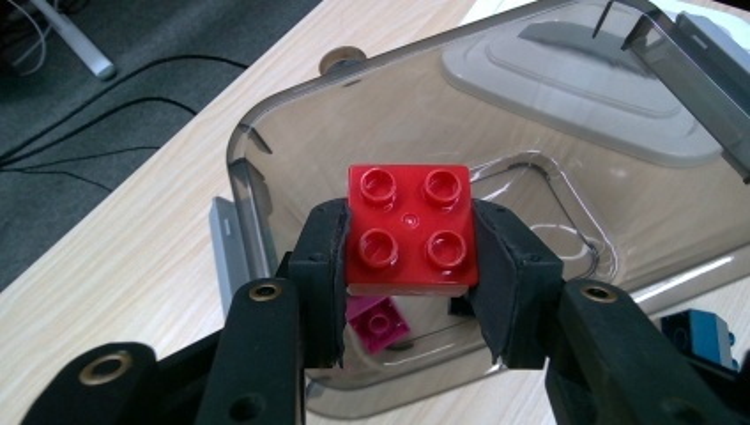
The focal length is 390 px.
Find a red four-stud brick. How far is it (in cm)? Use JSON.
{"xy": [409, 227], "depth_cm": 10.1}
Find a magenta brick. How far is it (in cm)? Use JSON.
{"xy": [379, 323], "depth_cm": 25.6}
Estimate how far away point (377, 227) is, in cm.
10.1
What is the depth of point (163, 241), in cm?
32.9
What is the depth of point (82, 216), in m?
1.116
